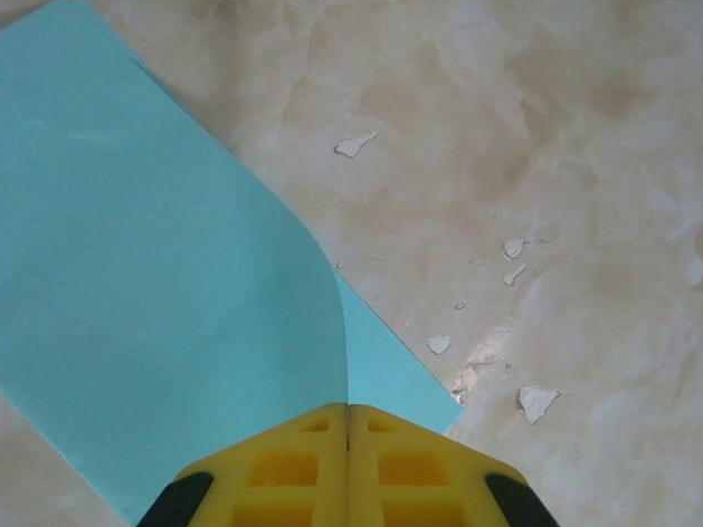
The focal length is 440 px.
1. Need depth of the spot at x=525, y=101 from the camera. Tell me briefly.
17.9 cm from the camera.
2. Can you tell how much farther the camera is from the spot at x=643, y=109 than from the spot at x=62, y=247? Tell me briefly.
The gap is 5.4 cm.
3. I'd like the distance from the camera to the spot at x=437, y=165. Tell me briefly.
Approximately 16.8 cm.
4. From the camera, how far is the spot at x=506, y=289? Tell me briefly.
About 16.7 cm.
